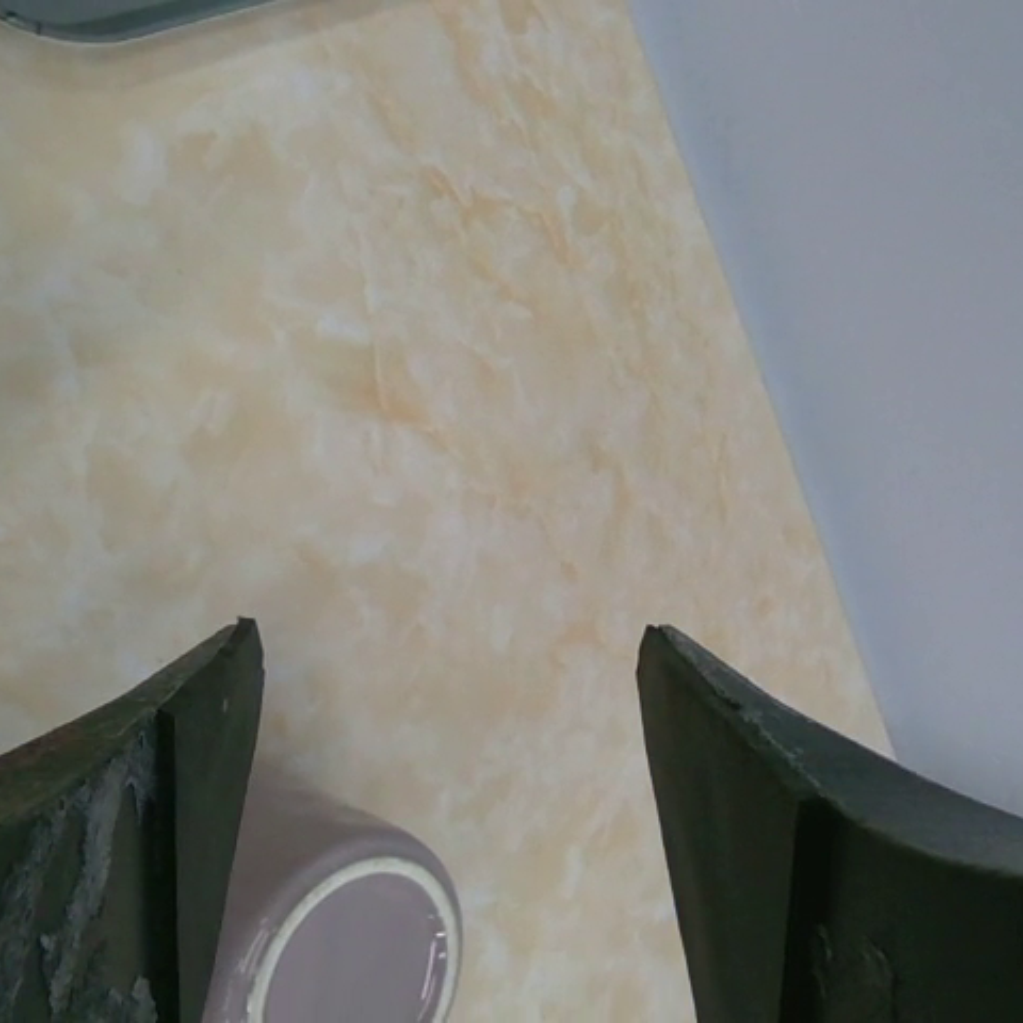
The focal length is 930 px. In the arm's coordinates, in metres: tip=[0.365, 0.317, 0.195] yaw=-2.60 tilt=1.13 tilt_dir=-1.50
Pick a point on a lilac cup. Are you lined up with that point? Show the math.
Lilac cup: pixel (339, 936)
Spot straight below the gripper: (52, 612)
Offset right in the picture ≈ 0.048 m
Offset up in the picture ≈ -0.085 m
Picture right, in the arm's axes = (cos(yaw), sin(yaw)) = (cos(-2.60), sin(-2.60)) = (-0.857, -0.516)
Picture up, in the arm's axes = (-sin(yaw), cos(yaw)) = (0.516, -0.857)
Move = offset right × picture right + offset up × picture up = 0.048 × (-0.857, -0.516) + (-0.085) × (0.516, -0.857) = (-0.085, 0.048) m
New position = tip + move = (0.365, 0.317) + (-0.085, 0.048) = (0.280, 0.365) m
Distance to move = √((-0.085)² + 0.048²) = 0.098 m
Lined up (within 0.02 m)? 0.098 ≥ 0.02, so no
